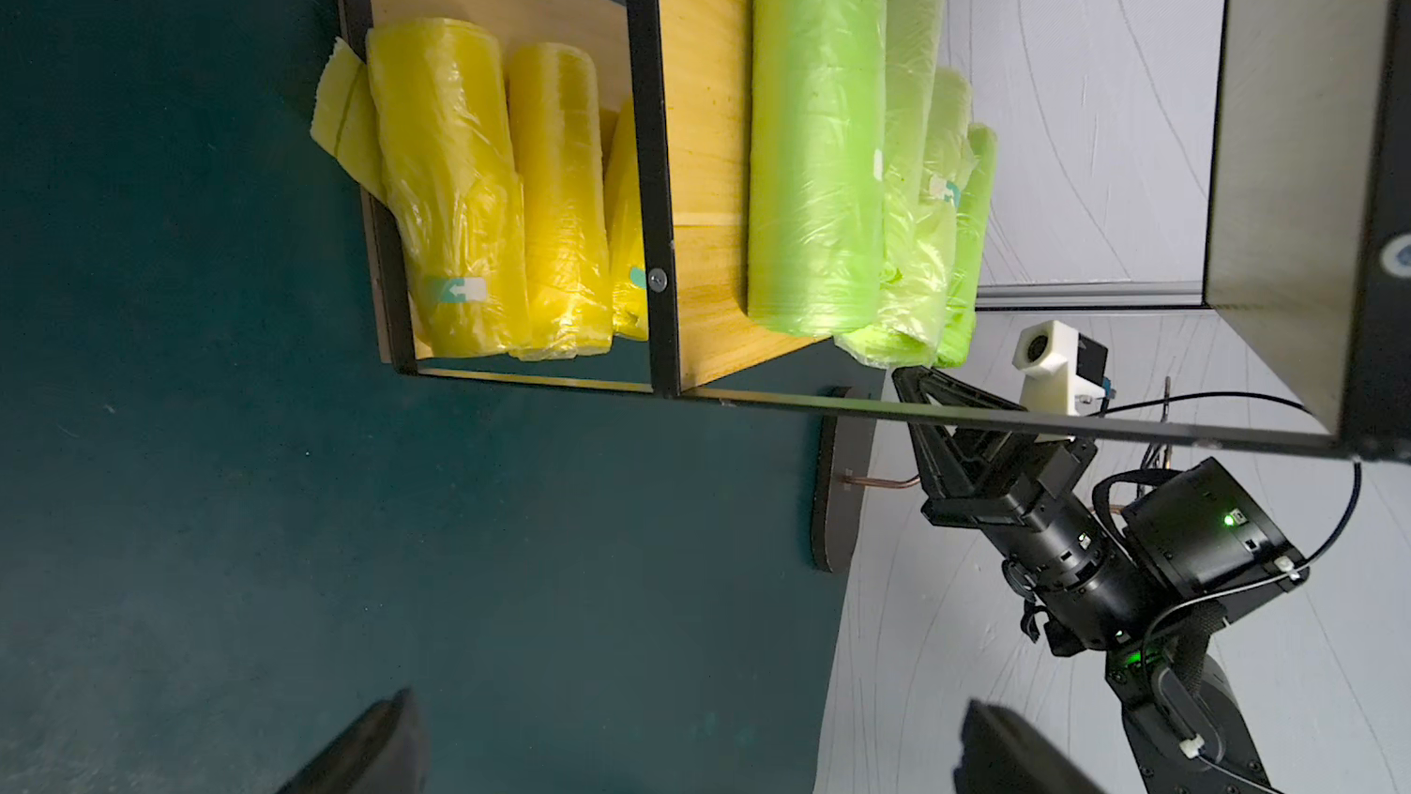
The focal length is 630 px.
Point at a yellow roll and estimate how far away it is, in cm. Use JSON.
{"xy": [432, 60], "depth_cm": 24.7}
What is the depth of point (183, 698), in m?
0.245
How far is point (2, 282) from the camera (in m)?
0.200
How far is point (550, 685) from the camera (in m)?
0.406
